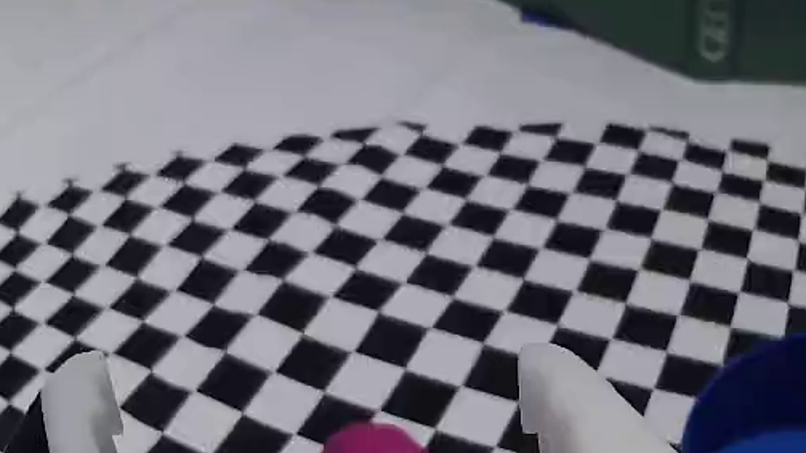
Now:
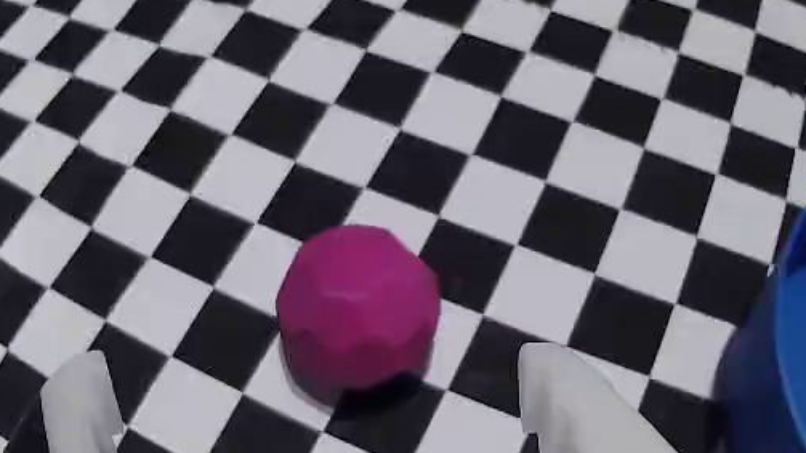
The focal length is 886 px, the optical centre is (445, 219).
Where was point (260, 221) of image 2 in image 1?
[298, 433]
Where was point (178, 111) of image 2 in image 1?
[232, 353]
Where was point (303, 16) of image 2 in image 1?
[329, 287]
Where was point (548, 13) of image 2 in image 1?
[522, 282]
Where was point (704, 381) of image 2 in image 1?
out of view
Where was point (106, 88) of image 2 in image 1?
[172, 334]
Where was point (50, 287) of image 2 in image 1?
out of view
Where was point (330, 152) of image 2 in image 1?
[352, 386]
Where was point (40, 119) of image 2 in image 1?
[117, 352]
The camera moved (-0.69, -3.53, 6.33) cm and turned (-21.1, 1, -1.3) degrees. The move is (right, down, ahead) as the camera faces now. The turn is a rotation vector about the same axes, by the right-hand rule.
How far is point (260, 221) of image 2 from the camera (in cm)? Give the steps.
Match in image 1: (298, 433)
Lens distortion: too large to triangulate
Depth ≈ 21.3 cm
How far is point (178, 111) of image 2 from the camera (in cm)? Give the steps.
Match in image 1: (232, 353)
Lens distortion: too large to triangulate
Depth ≈ 23.2 cm
